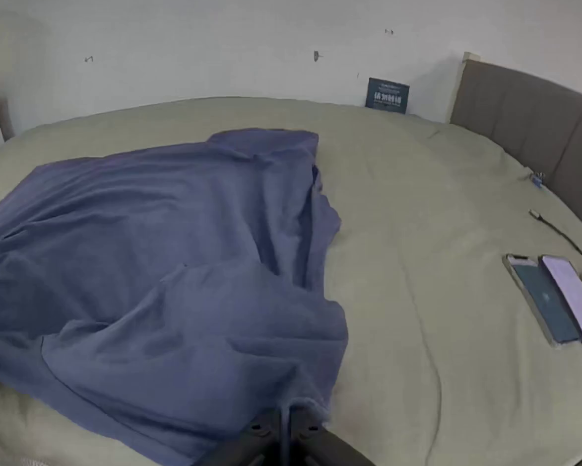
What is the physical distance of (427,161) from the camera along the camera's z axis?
530 millimetres

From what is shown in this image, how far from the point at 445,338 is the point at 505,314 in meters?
0.097

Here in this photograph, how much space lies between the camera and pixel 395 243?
1.010 ft

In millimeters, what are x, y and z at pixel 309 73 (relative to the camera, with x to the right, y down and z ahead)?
(72, -651, 1043)

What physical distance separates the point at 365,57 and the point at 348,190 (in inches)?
36.07

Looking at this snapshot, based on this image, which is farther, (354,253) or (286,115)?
(286,115)

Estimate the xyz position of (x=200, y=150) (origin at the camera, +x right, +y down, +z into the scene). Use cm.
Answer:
(-13.8, -13.2, 41.8)

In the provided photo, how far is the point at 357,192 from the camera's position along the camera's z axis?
391mm

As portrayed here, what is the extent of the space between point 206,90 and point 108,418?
1209 millimetres

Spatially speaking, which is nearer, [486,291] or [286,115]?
[486,291]

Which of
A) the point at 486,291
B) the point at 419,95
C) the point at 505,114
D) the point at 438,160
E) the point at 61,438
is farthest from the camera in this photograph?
the point at 419,95

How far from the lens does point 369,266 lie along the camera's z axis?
0.905ft

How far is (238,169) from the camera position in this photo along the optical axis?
14.50 inches

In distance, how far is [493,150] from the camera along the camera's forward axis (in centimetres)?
65.6

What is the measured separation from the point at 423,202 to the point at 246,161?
0.262 meters

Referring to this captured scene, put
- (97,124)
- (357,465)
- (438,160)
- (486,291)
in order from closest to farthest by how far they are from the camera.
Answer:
(357,465), (486,291), (438,160), (97,124)

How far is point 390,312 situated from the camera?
232 millimetres

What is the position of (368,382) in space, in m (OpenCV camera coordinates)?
(0.058, 0.107, 0.181)

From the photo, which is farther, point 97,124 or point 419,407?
point 97,124

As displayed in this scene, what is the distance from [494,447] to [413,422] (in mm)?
80

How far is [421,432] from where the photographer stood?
0.492 feet

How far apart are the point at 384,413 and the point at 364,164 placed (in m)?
0.401

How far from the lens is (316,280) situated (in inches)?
9.15
